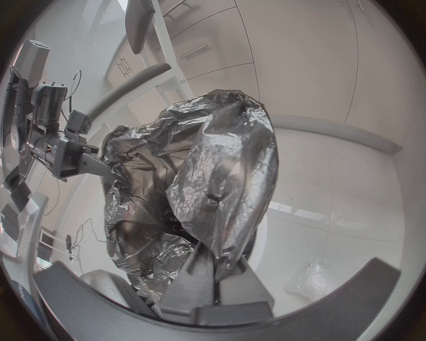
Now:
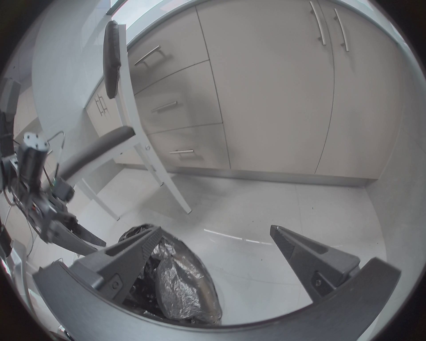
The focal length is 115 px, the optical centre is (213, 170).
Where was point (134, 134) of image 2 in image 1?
[169, 68]
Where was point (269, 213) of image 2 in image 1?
[299, 157]
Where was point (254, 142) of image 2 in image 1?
[286, 82]
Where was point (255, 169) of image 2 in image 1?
[286, 112]
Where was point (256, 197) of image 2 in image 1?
[286, 142]
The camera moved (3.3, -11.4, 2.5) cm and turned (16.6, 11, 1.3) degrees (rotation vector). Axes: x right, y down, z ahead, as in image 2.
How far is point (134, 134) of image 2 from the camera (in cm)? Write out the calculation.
Same point in image 1: (169, 68)
Lens distortion: too large to triangulate
Depth ~ 27.5 cm
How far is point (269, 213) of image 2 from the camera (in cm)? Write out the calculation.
Same point in image 1: (299, 157)
Lens distortion: too large to triangulate
Depth ~ 43.6 cm
